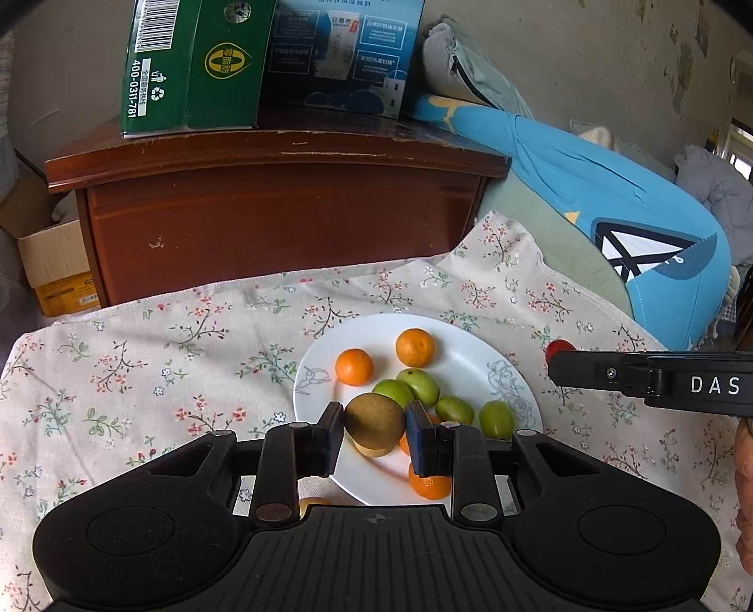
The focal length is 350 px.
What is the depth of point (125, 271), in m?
0.261
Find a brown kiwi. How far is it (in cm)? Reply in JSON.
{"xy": [375, 419], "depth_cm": 14.4}
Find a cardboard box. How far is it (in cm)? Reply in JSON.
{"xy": [194, 60], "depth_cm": 17.6}
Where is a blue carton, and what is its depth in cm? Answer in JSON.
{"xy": [333, 54], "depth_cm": 40.5}
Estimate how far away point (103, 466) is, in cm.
17.3
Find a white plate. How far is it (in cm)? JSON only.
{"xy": [469, 370], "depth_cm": 31.5}
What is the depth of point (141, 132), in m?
0.193
